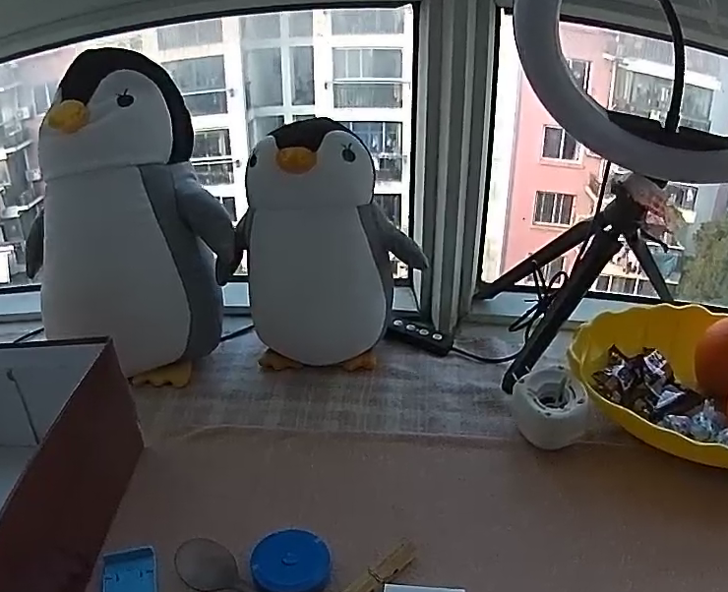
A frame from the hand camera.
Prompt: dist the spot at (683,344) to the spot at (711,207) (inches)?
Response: 6.5 in

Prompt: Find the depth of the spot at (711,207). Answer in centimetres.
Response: 57.9 cm

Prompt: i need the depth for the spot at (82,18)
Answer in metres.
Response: 0.490 m

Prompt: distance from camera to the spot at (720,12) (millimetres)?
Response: 412 mm

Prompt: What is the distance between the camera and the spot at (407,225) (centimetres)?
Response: 60.6 cm

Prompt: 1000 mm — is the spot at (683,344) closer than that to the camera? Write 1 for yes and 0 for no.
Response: 1

